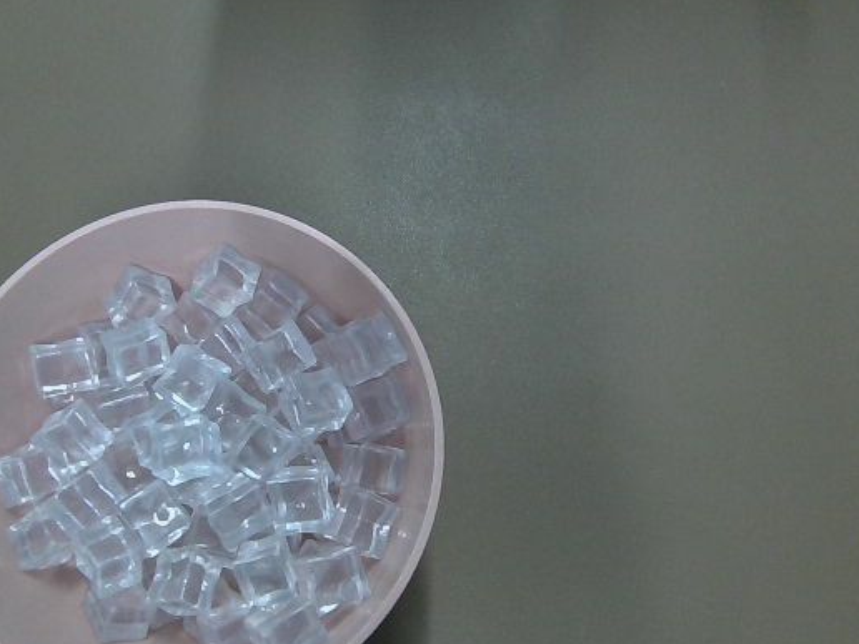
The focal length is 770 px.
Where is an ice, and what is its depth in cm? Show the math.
Location: (227, 277)
Edges: (208, 306), (242, 255)
Span in pixels = √((242 - 208)² + (306 - 255)²) = 61 px
Real span ≈ 2.8 cm
Depth = focal length × real span / span in pixels = 770 × 2.8 / 61 = 35.3 cm
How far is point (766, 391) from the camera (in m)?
0.38
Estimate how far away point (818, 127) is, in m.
0.41
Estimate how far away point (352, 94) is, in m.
0.43
